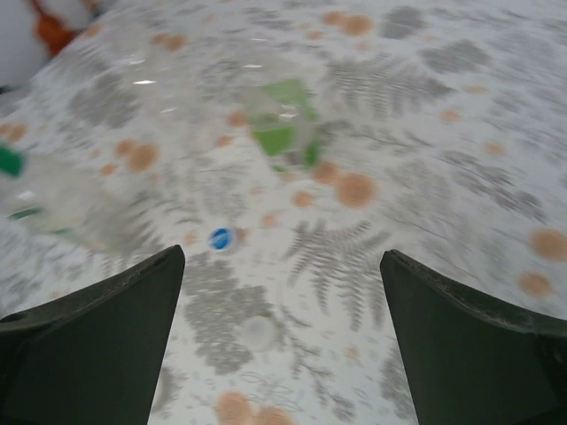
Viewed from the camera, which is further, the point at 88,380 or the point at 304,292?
the point at 304,292

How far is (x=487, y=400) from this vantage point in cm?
7.2

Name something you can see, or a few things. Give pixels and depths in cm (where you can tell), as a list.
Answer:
- green-tinted clear plastic bottle (283, 124)
- small round blue plastic cap (221, 237): 36.8 cm

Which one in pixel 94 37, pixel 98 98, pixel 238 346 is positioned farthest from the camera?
pixel 94 37

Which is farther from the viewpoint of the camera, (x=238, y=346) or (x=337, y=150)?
(x=337, y=150)

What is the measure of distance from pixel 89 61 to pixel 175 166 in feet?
1.110

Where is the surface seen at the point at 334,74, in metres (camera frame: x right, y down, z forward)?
(0.063, -0.174, 0.442)

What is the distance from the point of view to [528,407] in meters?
0.063

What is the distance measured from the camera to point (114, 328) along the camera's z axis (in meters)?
0.090

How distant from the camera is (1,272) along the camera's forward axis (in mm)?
454

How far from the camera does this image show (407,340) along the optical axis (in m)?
0.118

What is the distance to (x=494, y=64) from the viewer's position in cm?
38.5

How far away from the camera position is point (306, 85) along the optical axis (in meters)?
0.447

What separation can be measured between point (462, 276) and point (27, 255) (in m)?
0.518

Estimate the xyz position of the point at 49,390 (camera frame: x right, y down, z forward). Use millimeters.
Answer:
(-46, 35, 67)

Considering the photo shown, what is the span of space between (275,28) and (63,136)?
36.9cm

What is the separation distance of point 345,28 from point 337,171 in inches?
8.89

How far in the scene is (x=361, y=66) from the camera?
1.430 ft
